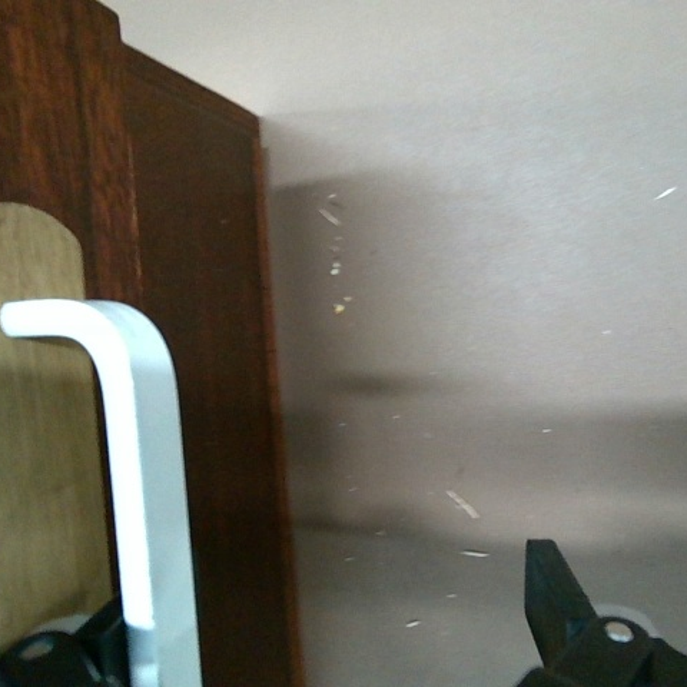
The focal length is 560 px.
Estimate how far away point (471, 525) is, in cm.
24.1
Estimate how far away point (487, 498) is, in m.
0.238
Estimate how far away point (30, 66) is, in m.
0.128
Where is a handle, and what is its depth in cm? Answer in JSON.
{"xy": [146, 471], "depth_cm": 10.5}
